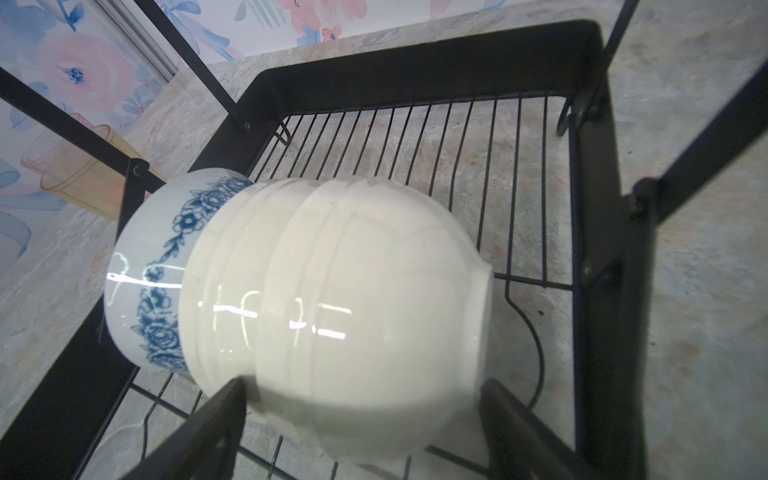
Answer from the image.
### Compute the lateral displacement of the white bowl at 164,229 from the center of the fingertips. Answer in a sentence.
Centering the tool tip on the white bowl at 164,229 calls for a sideways translation of 8.6 cm to the left.

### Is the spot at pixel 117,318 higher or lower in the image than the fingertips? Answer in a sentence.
In the image, the spot at pixel 117,318 appears higher than the fingertips.

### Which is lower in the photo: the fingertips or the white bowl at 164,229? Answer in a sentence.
In the photo, the fingertips appear lower than the white bowl at 164,229.

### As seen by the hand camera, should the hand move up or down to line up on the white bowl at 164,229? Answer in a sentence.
In the camera picture, the jaws need to travel toward the white bowl at 164,229 by going up.

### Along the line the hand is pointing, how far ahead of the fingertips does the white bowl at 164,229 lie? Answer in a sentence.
The forward offset of the white bowl at 164,229 from the gripper's fingertips along the gripper's axis is 4.8 cm.

